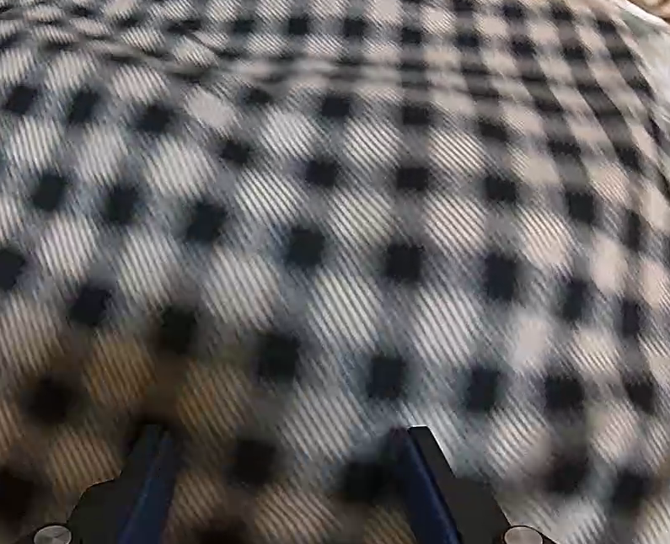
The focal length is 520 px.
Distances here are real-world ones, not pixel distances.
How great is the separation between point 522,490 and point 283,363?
0.214 feet

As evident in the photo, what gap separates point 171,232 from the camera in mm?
129

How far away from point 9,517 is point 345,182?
0.407 feet

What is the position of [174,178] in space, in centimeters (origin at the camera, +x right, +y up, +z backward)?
(-4.4, 2.6, -13.7)

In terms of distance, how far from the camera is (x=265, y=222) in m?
0.134

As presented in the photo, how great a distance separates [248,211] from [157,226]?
0.024 meters

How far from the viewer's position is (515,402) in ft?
0.397

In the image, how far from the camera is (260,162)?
145 millimetres

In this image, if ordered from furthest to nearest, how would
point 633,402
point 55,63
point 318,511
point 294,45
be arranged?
point 294,45
point 55,63
point 633,402
point 318,511

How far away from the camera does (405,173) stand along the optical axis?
14.7 cm

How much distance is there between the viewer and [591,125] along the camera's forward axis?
181mm

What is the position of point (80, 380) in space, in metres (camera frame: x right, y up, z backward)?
(-0.059, -0.025, -0.110)

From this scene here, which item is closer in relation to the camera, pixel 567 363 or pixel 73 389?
pixel 73 389

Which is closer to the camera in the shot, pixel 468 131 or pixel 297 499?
pixel 297 499

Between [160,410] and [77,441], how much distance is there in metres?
0.021

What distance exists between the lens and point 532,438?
118 mm

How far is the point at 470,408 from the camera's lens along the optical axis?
0.390ft

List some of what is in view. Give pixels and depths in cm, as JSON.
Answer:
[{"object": "checked garment", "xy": [261, 195], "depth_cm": 13.8}]
